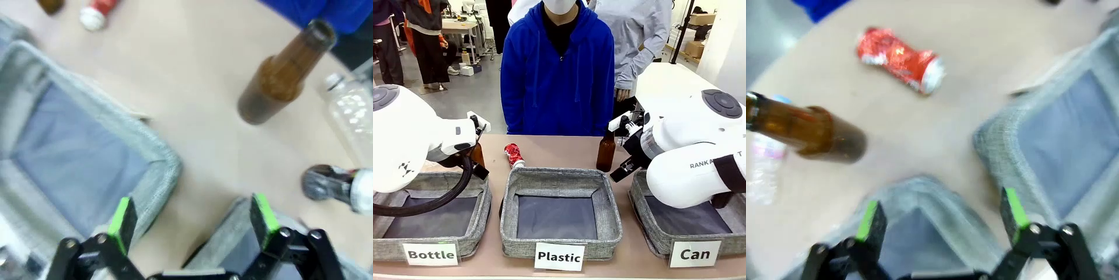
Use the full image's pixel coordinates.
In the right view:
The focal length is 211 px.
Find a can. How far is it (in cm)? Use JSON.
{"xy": [898, 58], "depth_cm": 26.3}
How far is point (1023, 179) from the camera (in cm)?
17.6
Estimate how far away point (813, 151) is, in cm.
17.0
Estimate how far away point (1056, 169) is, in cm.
27.1
